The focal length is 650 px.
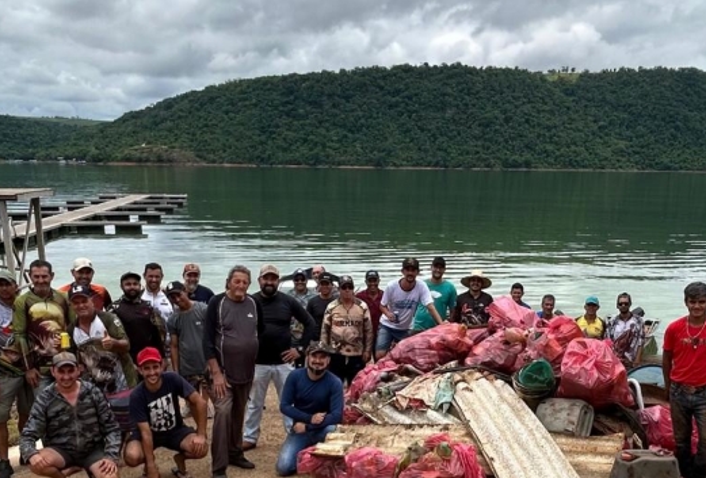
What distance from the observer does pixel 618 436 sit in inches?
194

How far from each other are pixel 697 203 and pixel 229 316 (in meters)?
56.2

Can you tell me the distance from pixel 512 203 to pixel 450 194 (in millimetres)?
10767

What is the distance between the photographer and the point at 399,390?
609cm

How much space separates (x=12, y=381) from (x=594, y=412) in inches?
191

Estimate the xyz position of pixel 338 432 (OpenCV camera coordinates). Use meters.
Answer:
(-0.12, 1.61, 5.36)

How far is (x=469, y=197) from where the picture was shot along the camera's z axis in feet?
191

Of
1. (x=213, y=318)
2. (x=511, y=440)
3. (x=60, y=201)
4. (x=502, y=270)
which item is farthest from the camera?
(x=60, y=201)

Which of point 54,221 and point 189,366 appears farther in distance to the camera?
point 54,221

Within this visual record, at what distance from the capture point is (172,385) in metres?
5.17

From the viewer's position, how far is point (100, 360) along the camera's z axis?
18.4 feet

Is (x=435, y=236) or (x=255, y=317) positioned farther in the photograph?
(x=435, y=236)

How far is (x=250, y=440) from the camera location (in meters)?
6.21

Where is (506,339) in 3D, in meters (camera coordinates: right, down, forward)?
(1.50, 0.98, 6.24)

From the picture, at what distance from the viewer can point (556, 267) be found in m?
24.1

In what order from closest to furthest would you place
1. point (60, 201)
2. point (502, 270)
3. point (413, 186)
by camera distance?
1. point (502, 270)
2. point (60, 201)
3. point (413, 186)

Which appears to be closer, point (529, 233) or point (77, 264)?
point (77, 264)

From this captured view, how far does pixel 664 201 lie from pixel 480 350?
56179 mm

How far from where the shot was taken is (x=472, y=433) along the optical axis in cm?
496

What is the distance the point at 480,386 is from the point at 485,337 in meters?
1.17

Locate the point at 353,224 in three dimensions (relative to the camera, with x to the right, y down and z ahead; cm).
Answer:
(4, -84, 3792)

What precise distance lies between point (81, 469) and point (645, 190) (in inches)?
2901

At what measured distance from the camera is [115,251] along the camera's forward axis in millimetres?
28947
